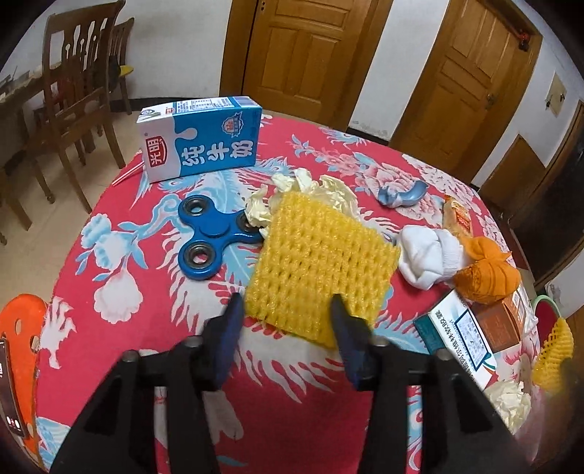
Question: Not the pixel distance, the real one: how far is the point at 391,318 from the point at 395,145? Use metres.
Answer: approximately 1.780 m

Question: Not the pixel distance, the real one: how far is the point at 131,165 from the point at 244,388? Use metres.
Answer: approximately 0.230 m

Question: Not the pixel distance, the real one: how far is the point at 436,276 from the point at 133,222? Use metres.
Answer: approximately 0.235 m

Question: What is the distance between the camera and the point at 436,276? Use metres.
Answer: approximately 0.139 m

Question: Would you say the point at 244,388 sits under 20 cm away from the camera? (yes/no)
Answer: yes

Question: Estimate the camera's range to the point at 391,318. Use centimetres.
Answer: approximately 14.2 cm

